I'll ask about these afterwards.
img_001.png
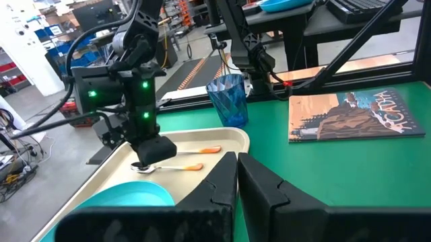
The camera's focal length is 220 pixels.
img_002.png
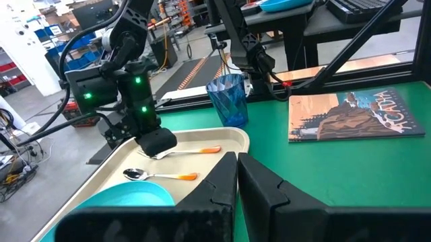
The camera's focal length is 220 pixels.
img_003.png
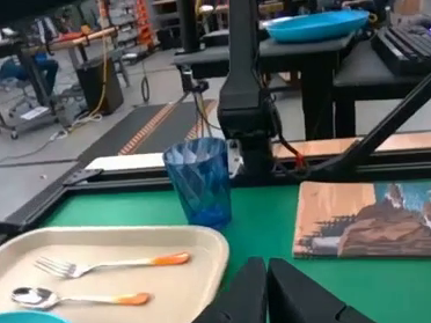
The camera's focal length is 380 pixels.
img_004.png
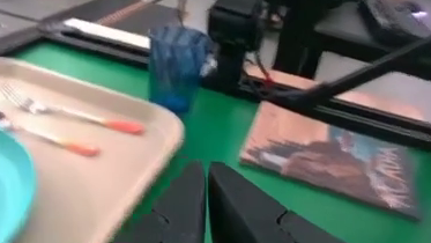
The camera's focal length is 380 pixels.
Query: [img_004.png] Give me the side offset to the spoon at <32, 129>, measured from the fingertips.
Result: Roughly 18.9 cm to the left for the spoon at <32, 129>.
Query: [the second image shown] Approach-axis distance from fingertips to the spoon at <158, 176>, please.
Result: About 30.3 cm, forward only.
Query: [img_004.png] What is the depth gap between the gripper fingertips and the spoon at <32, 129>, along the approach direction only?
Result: Around 33.5 cm to go.
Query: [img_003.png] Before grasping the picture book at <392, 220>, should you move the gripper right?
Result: Yes
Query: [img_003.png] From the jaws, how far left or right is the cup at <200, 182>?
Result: About 5.5 cm to the left.
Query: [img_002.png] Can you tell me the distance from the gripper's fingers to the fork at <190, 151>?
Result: The gap is 39.9 cm.
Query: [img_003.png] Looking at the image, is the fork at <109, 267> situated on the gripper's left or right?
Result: left
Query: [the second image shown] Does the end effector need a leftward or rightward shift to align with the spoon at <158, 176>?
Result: The spoon at <158, 176>? left.
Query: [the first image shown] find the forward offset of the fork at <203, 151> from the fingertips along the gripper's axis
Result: It's 33.9 cm.
